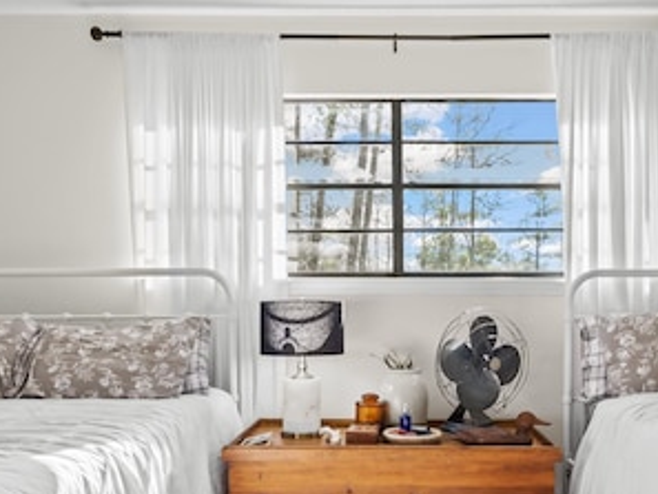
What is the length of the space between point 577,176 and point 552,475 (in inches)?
50.5

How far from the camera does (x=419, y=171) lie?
396 cm

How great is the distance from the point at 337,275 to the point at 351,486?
109cm

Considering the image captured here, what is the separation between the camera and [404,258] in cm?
391

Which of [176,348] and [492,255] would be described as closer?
[176,348]

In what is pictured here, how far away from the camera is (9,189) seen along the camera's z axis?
12.6 feet

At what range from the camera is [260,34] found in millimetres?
3805

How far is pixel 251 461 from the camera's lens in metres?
3.01

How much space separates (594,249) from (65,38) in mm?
2325

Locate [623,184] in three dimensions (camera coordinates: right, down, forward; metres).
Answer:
(1.19, -0.25, 3.69)

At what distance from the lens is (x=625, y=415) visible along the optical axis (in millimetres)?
2797

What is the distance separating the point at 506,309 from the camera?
12.2 ft

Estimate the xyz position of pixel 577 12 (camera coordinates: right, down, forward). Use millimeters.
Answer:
(1017, -956, 3793)

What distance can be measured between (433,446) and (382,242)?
44.5 inches

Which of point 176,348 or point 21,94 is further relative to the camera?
point 21,94

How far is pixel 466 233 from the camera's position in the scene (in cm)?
395

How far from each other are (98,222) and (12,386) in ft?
2.86

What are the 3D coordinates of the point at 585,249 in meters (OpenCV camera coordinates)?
(1.03, 0.01, 3.65)

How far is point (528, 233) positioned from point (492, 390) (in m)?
0.92

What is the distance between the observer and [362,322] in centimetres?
375
